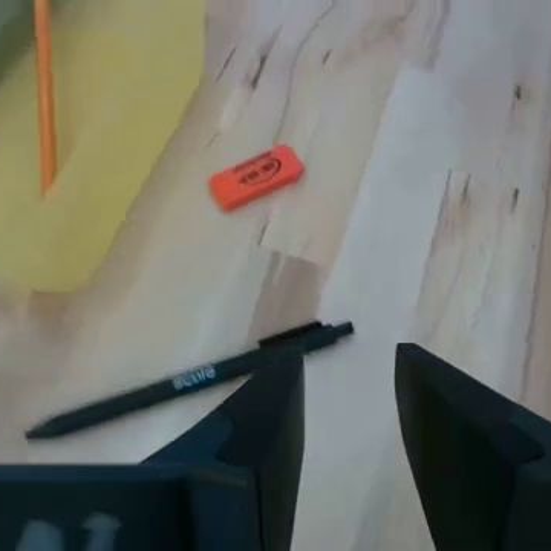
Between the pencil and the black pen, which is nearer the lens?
black pen

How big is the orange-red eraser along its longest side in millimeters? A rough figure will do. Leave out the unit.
50

